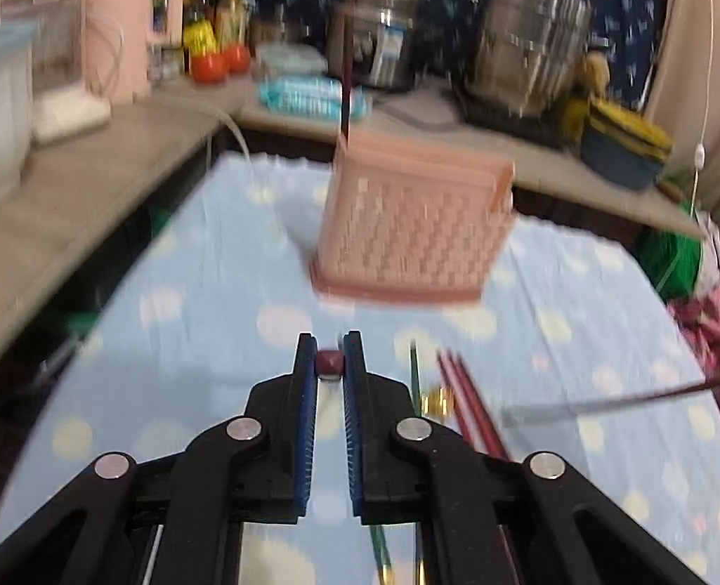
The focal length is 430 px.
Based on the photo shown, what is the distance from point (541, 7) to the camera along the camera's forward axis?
70.6 cm

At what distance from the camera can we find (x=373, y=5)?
0.823 metres

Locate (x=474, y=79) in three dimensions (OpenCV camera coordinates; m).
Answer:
(0.278, -0.491, 0.902)

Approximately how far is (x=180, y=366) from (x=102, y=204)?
199 mm

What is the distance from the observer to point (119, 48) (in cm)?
52.8

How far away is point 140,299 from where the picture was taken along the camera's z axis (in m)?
0.352

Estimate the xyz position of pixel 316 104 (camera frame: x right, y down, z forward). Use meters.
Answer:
(-0.078, -0.343, 0.737)

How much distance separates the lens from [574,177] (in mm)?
811

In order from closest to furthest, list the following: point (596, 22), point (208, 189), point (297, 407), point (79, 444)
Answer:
point (297, 407) → point (79, 444) → point (208, 189) → point (596, 22)

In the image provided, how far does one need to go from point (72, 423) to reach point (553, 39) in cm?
102.0

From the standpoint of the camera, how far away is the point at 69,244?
32.2 centimetres

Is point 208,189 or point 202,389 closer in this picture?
point 202,389

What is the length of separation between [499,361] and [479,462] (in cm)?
35.1

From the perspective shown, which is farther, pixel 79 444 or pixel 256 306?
pixel 256 306

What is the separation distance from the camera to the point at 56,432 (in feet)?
0.795

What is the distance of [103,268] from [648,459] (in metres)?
0.576

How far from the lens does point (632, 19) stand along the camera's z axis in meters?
0.902

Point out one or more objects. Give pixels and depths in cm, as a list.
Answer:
- gold spoon [437,400]: 34.0 cm
